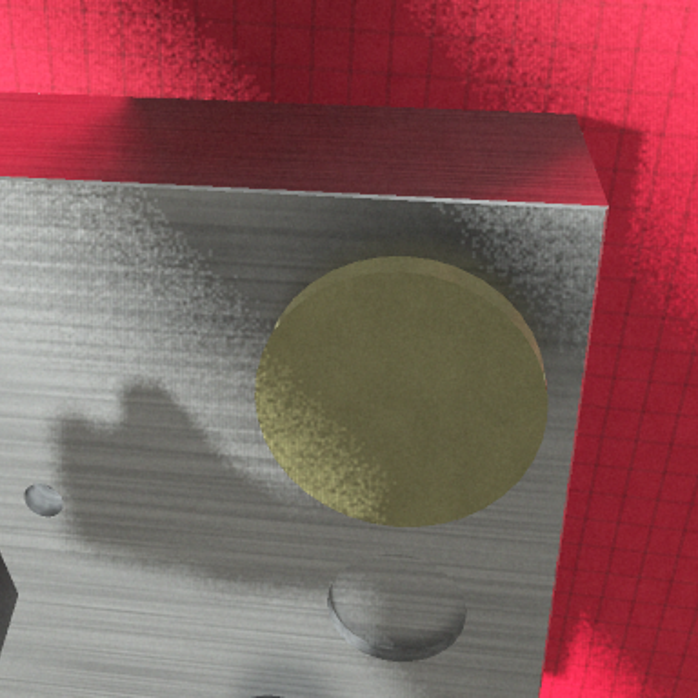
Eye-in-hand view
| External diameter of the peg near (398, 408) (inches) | 2.0 |
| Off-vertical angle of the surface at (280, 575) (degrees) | 90 |
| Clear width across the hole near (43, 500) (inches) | 0.3 |
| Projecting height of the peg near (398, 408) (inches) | 0.3 |
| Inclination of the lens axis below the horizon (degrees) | 62 |
